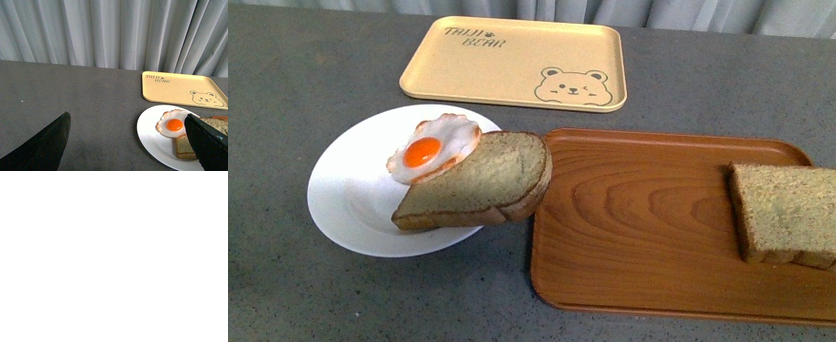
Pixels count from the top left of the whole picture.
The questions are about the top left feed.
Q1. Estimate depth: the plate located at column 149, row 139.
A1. Approx. 35.6 centimetres

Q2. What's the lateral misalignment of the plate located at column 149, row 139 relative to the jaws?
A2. Right: 8.2 centimetres

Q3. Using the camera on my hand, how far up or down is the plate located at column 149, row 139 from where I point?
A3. Down: 22.2 centimetres

